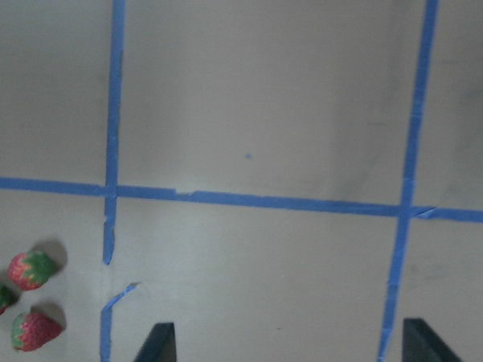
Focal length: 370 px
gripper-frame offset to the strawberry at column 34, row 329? 19.4 cm to the left, 6.6 cm down and 13.2 cm forward in the hand's frame.
